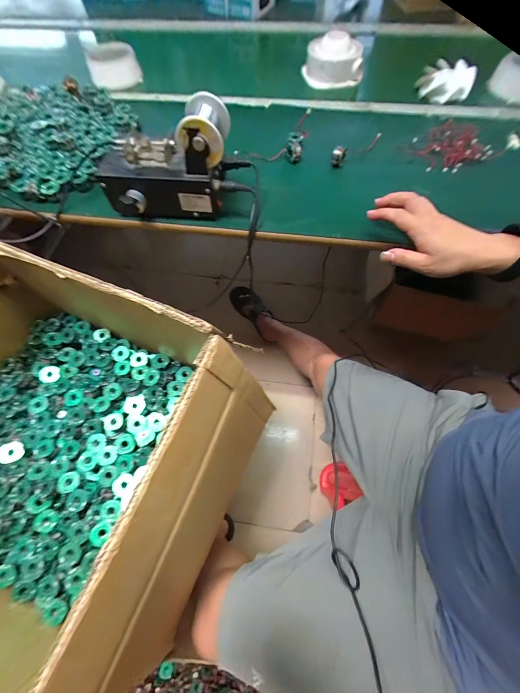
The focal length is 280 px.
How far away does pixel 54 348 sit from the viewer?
0.566 metres

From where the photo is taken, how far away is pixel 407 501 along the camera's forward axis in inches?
18.12

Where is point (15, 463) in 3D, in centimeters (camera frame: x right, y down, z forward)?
(-41.9, 20.1, 47.5)

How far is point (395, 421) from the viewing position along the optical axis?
0.568 meters

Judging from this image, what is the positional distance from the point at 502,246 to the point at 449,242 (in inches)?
2.62

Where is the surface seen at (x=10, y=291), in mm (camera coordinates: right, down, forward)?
(-467, -103, 517)

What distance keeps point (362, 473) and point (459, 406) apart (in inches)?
8.27

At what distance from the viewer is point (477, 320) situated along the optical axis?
3.397 ft

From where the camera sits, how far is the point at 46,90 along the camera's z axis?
65.0 cm

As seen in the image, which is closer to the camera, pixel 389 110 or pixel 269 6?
pixel 389 110

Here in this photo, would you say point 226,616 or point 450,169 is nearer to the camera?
point 226,616

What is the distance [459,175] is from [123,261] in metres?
1.336

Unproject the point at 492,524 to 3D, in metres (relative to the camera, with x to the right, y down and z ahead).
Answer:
(0.251, 0.193, 0.299)

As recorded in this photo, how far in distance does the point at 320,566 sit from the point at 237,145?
121.1 centimetres

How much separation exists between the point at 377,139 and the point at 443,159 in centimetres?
13.5

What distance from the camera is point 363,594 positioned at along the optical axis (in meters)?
0.446

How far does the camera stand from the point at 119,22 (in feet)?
3.266

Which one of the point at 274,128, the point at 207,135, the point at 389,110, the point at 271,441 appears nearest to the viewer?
the point at 207,135

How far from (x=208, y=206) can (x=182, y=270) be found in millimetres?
1025

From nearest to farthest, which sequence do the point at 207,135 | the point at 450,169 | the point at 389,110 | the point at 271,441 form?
the point at 207,135 < the point at 450,169 < the point at 389,110 < the point at 271,441

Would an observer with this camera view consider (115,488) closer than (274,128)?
Yes

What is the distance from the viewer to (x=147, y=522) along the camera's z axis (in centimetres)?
28.9

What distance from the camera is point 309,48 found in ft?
2.073
